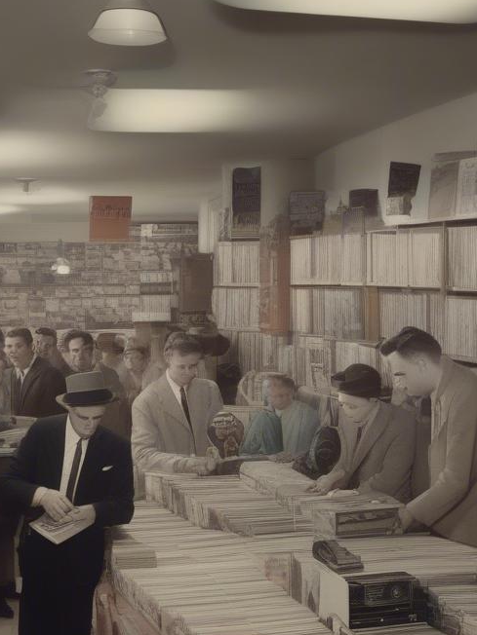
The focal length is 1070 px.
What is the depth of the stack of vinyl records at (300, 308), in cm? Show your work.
Endpoints: (301, 288), (301, 334)
Actual size ≈ 36.7 cm
Size in pixels = 334 - 288 = 46 px
Depth = focal length × actual size / size in pixels = 1070 × 36.7 / 46 = 853.7 cm
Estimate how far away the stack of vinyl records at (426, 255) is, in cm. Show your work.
Endpoints: (426, 229), (426, 288)
Actual size ≈ 34.0 cm
Size in pixels = 288 - 229 = 59 px
Depth = focal length × actual size / size in pixels = 1070 × 34.0 / 59 = 616.6 cm
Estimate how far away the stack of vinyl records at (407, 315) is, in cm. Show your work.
Endpoints: (380, 314), (443, 314)
Actual size ≈ 38.2 cm
Size in pixels = 443 - 380 = 63 px
Depth = focal length × actual size / size in pixels = 1070 × 38.2 / 63 = 648.8 cm
